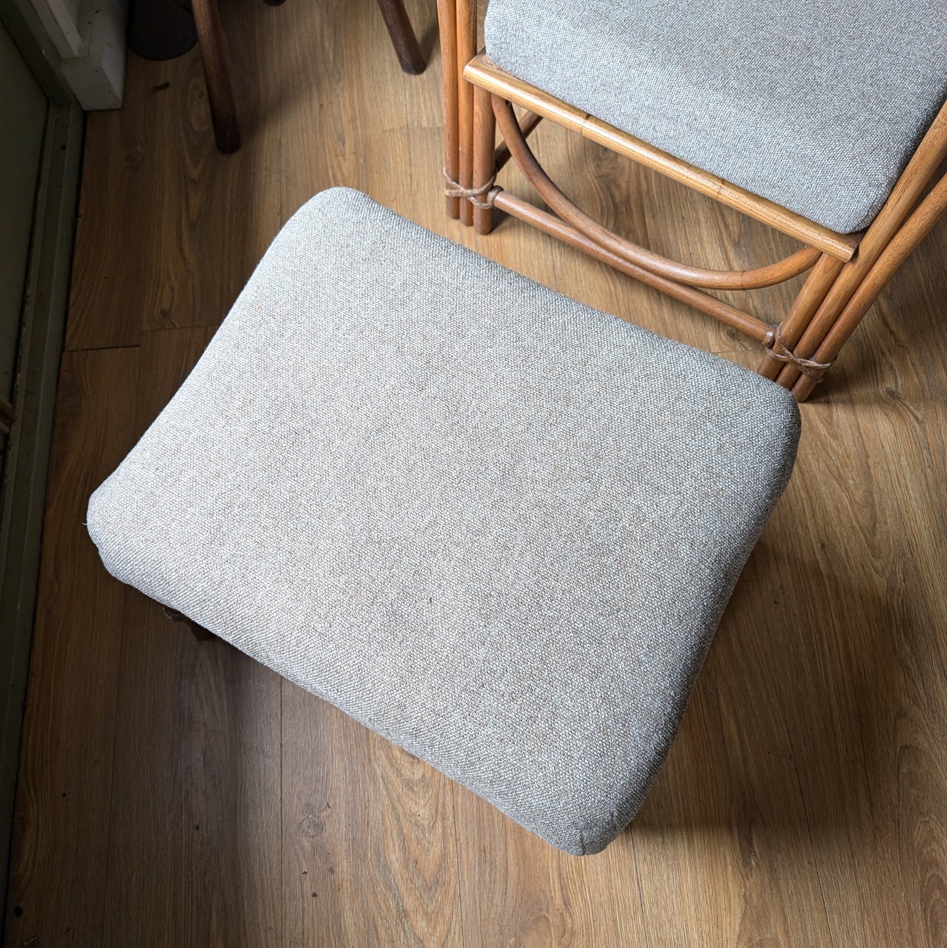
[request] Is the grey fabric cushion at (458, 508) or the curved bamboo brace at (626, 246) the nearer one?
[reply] The grey fabric cushion.
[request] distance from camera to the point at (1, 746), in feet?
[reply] About 5.1 feet.
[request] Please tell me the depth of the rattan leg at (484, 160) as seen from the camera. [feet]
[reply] About 5.5 feet.
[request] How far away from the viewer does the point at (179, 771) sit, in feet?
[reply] About 5.2 feet.
